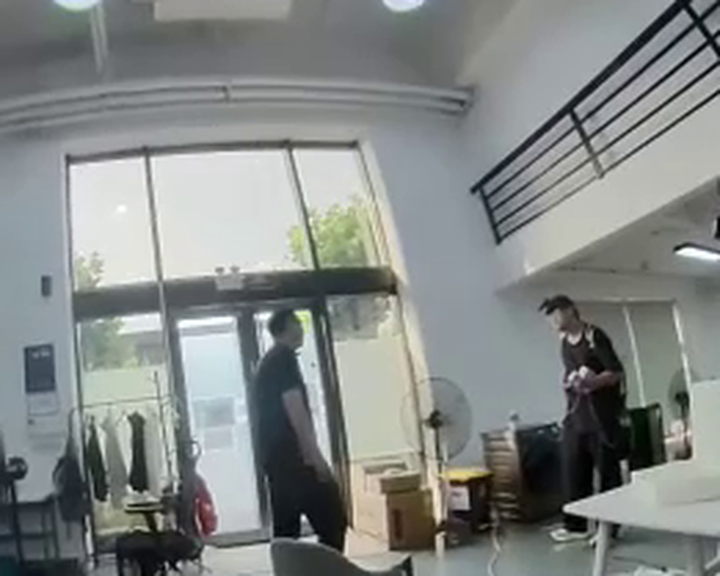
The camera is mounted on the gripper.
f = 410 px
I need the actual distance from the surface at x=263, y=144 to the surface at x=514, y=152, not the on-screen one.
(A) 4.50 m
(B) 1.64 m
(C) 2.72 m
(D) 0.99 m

(C) 2.72 m

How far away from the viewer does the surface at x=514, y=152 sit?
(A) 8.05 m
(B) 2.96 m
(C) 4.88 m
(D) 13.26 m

(C) 4.88 m

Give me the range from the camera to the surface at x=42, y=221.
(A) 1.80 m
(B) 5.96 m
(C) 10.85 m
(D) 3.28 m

(D) 3.28 m

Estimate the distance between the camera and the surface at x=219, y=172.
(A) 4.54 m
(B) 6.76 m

(A) 4.54 m

